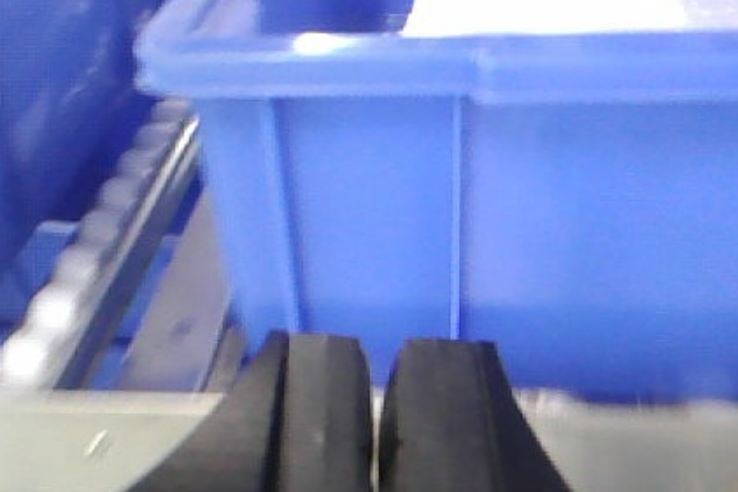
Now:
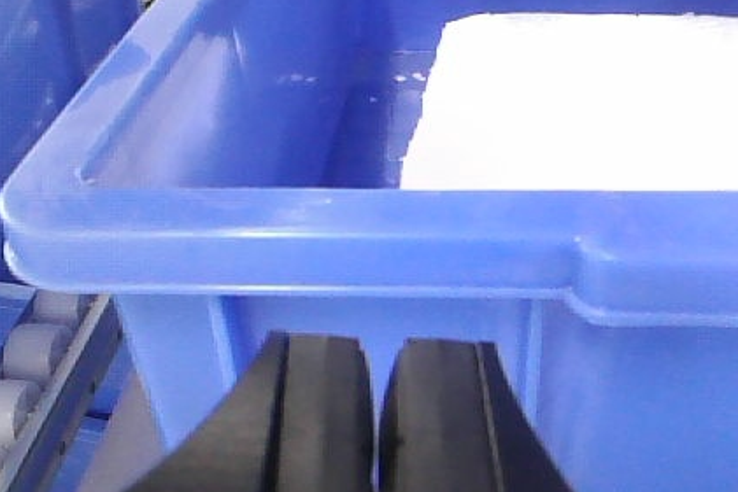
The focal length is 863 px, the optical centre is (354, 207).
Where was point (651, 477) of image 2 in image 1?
[535, 228]
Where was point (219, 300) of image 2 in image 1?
[271, 103]
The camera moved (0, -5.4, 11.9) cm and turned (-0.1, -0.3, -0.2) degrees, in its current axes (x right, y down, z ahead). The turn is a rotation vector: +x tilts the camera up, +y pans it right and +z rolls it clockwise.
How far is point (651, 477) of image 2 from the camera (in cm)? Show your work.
In image 1: (535, 228)
Lens distortion: small
Without the rotation = (535, 228) rotated by (0.1, 0.3, 0.2) degrees = (540, 227)
Shift in y = 227 − 477 = -250 px
Pixels from centre = 227 − 207 = 20 px
Depth = (focal length × move down − pixels from centre × move ahead) / shift = (863 × (-5.4) − 20 × 11.9) / (-250) = (-4660.2 − 238) / (-250) = -4898.2 / (-250) = 19.6 cm
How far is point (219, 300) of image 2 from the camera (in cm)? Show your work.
In image 1: (271, 103)
Lens distortion: small
Without the rotation = (271, 103) rotated by (0.1, 0.3, 0.2) degrees = (276, 101)
Shift in y = 101 − 300 = -199 px
Pixels from centre = 101 − 207 = -106 px
Depth = (focal length × move down − pixels from centre × move ahead) / shift = (863 × (-5.4) − (-106) × 11.9) / (-199) = (-4660.2 − (-1261.4)) / (-199) = -3398.8 / (-199) = 17.1 cm
